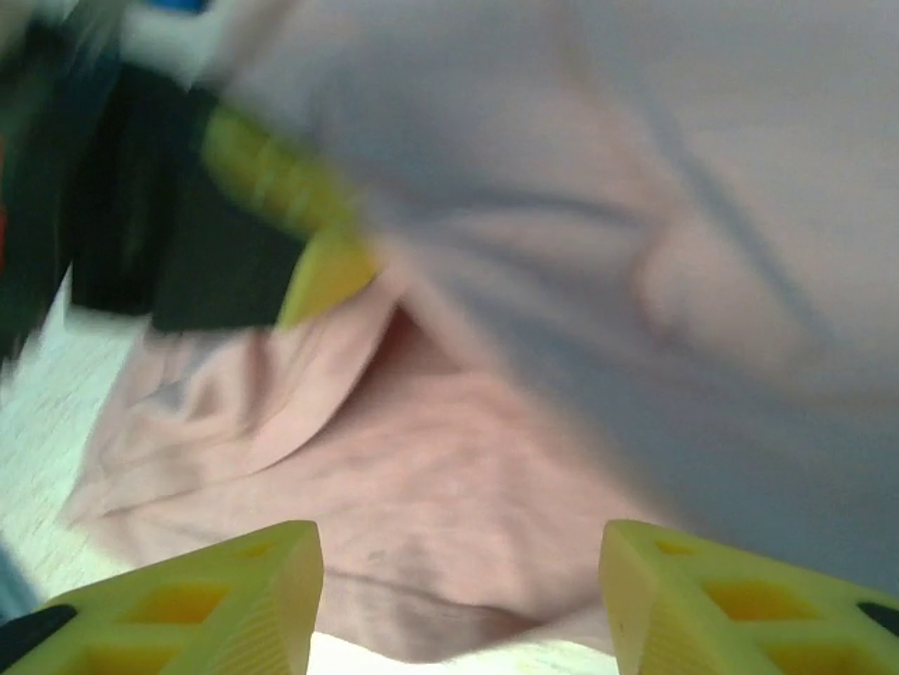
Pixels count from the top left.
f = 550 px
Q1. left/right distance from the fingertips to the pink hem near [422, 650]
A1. left 1.3 cm

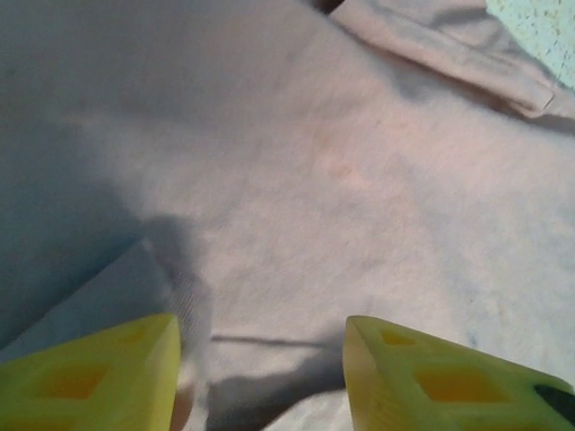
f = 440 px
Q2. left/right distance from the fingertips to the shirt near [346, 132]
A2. right 2.9 cm

